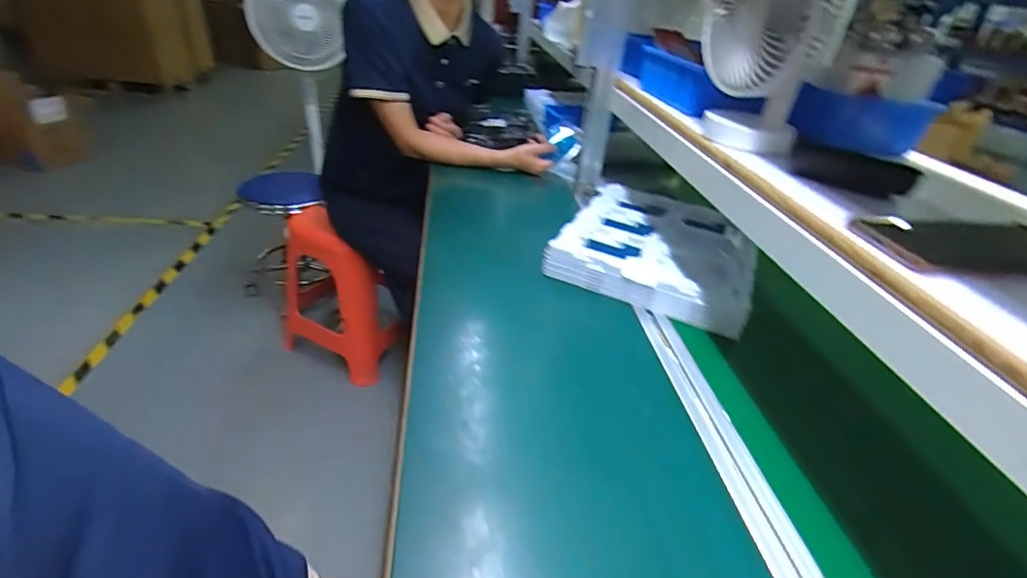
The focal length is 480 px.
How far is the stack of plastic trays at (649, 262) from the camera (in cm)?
77.4
